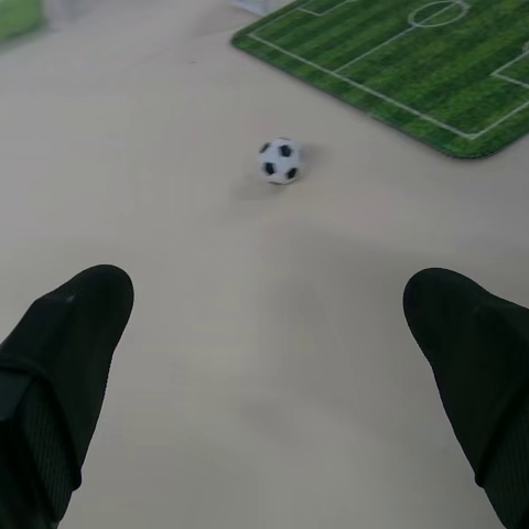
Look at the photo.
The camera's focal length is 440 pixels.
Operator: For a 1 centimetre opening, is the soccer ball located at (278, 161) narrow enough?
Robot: no
